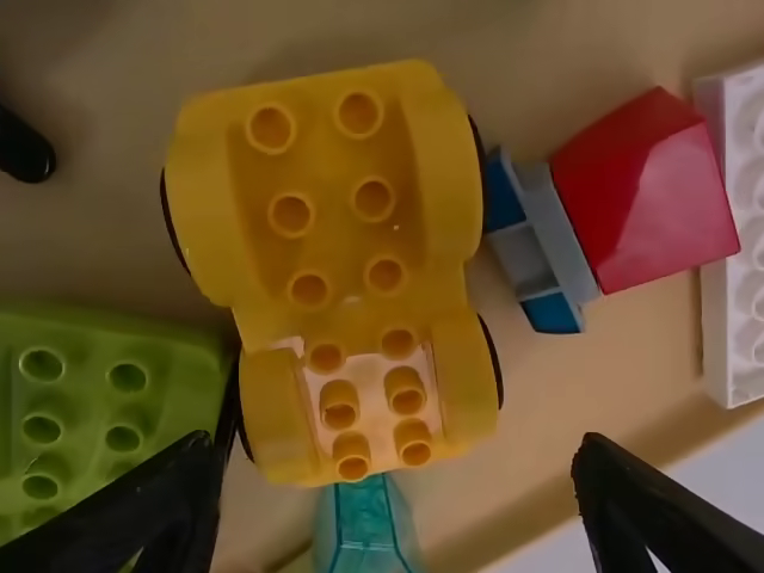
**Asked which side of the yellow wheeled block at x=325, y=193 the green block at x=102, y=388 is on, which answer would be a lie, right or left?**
right

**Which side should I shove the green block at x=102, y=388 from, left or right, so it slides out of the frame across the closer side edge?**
right

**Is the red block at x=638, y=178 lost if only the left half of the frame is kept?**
yes

